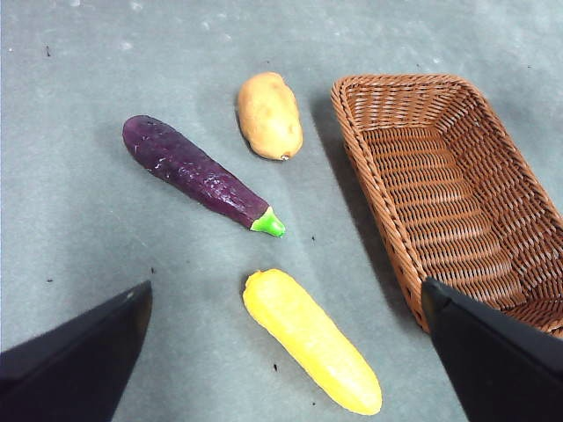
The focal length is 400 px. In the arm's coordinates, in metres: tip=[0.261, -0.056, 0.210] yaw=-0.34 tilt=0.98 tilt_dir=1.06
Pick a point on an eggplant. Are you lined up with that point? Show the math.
Eggplant: pixel (155, 144)
Going straight down, the gripper lands at: (221, 398)
Error right in the image ≈ -0.080 m
Error up in the image ≈ 0.193 m
Image right, in the arm's axes = (cos(yaw), sin(yaw)) = (cos(-0.34), sin(-0.34)) = (0.943, -0.333)
Image up, in the arm's axes = (-sin(yaw), cos(yaw)) = (0.333, 0.943)
Move = error right × image right + error up × image up = -0.080 × (0.943, -0.333) + 0.193 × (0.333, 0.943) = (-0.011, 0.209) m
Target = tip + move = (0.261, -0.056) + (-0.011, 0.209) = (0.250, 0.153) m
Distance to move = √((-0.011)² + 0.209²) = 0.209 m
Lined up (within 0.02 m)? 0.209 ≥ 0.02, so no
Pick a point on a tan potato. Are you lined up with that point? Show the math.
Tan potato: pixel (268, 113)
Going straight down, the gripper lands at: (221, 398)
Error right in the image ≈ 0.017 m
Error up in the image ≈ 0.240 m
Image right, in the arm's axes = (cos(yaw), sin(yaw)) = (cos(-0.34), sin(-0.34)) = (0.943, -0.333)
Image up, in the arm's axes = (-sin(yaw), cos(yaw)) = (0.333, 0.943)
Move = error right × image right + error up × image up = 0.017 × (0.943, -0.333) + 0.240 × (0.333, 0.943) = (0.096, 0.221) m
Target = tip + move = (0.261, -0.056) + (0.096, 0.221) = (0.357, 0.165) m
Distance to move = √(0.096² + 0.221²) = 0.241 m
Lined up (within 0.02 m)? 0.241 ≥ 0.02, so no
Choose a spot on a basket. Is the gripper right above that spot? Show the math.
Basket: pixel (466, 217)
Going straight down, the gripper lands at: (221, 398)
Error right in the image ≈ 0.245 m
Error up in the image ≈ 0.185 m
Image right, in the arm's axes = (cos(yaw), sin(yaw)) = (cos(-0.34), sin(-0.34)) = (0.943, -0.333)
Image up, in the arm's axes = (-sin(yaw), cos(yaw)) = (0.333, 0.943)
Move = error right × image right + error up × image up = 0.245 × (0.943, -0.333) + 0.185 × (0.333, 0.943) = (0.293, 0.093) m
Target = tip + move = (0.261, -0.056) + (0.293, 0.093) = (0.554, 0.037) m
Distance to move = √(0.293² + 0.093²) = 0.307 m
Lined up (within 0.02 m)? 0.307 ≥ 0.02, so no
